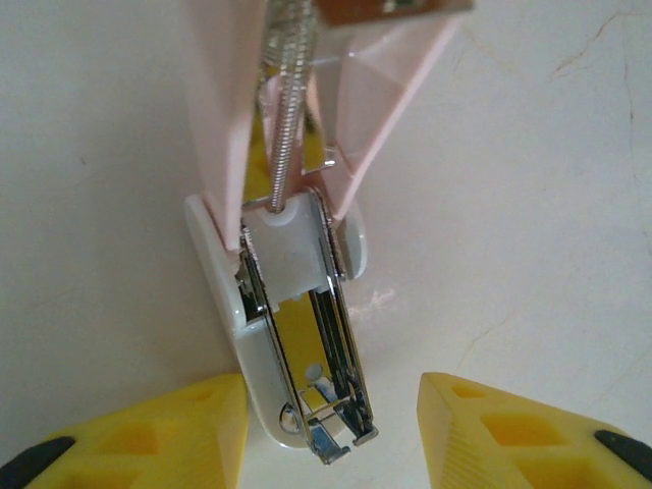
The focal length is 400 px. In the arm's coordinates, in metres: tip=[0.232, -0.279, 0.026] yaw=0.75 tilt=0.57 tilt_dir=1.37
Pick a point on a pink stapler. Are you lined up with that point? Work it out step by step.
Pink stapler: pixel (295, 266)
Spot straight below the gripper: (333, 392)
Offset right in the image ≈ -0.013 m
Offset up in the image ≈ 0.033 m
Image right, in the arm's axes = (cos(yaw), sin(yaw)) = (cos(0.75), sin(0.75)) = (0.732, 0.682)
Image up, in the arm's axes = (-sin(yaw), cos(yaw)) = (-0.682, 0.732)
Move = offset right * image right + offset up * image up = -0.013 * (0.732, 0.682) + 0.033 * (-0.682, 0.732) = (-0.032, 0.015) m
New position = tip + move = (0.232, -0.279) + (-0.032, 0.015) = (0.200, -0.264) m
Distance to move = sqrt((-0.032)^2 + 0.015^2) = 0.035 m
Lined up (within 0.02 m)? 0.035 >= 0.02, so no
